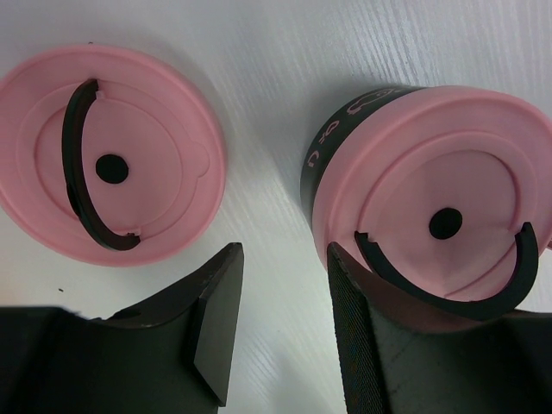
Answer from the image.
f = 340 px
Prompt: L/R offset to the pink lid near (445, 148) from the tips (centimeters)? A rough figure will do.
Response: right 7 centimeters

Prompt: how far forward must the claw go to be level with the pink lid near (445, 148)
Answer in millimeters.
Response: roughly 29 millimeters

